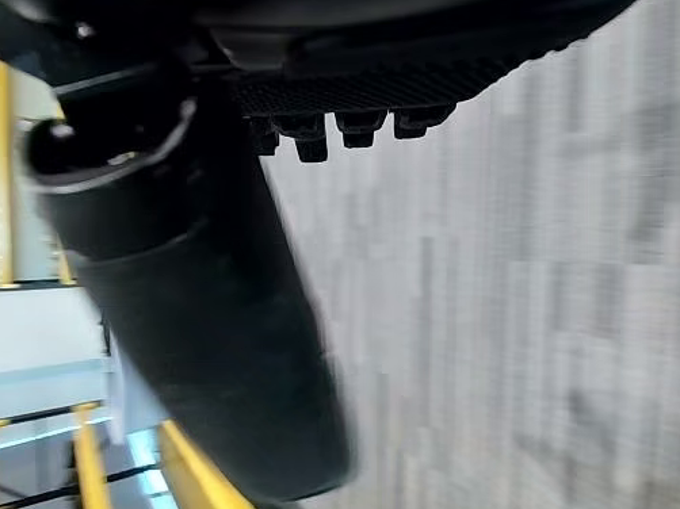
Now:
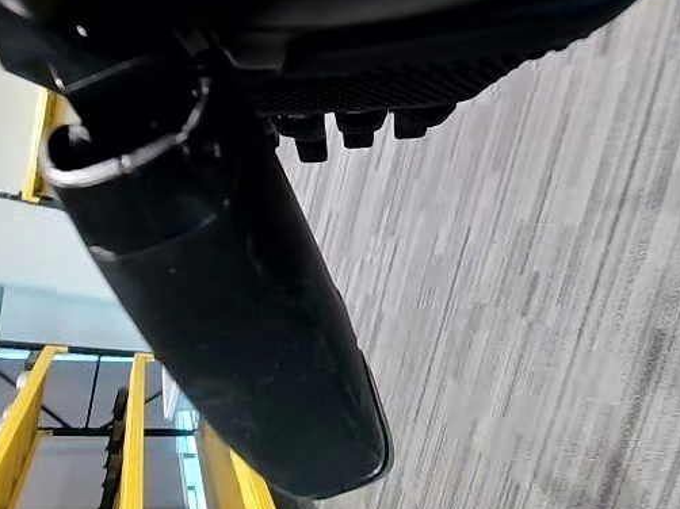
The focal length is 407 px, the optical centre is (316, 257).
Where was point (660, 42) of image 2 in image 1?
hidden
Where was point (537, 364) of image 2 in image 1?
[375, 299]
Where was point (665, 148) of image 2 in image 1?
hidden
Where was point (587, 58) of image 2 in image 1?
hidden
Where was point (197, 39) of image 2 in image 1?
on the gripper
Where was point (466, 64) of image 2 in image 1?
on the gripper
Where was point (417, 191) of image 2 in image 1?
[285, 197]
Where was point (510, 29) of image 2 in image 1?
on the gripper
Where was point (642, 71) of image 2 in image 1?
hidden
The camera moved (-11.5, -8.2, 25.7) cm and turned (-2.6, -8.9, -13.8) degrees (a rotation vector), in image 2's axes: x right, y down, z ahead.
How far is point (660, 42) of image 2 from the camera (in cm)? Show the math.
In image 1: hidden, so can't triangulate
Depth by eye ≈ 62.1 cm
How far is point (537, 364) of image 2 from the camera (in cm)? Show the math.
In image 1: (375, 299)
Lens distortion: small
Without the rotation = (375, 299) rotated by (2.6, 8.9, 13.8) degrees = (431, 303)
Parallax in x = 431 - 537 = -106 px
Pixels from centre = 431 - 316 = 115 px
Depth = (focal length · move right - pixels from centre · move ahead) / parallax = (407 · (-11.5) - 115 · 25.7) / (-106) = (-4680.5 - 2955.5) / (-106) = -7636 / (-106) = 72.0 cm
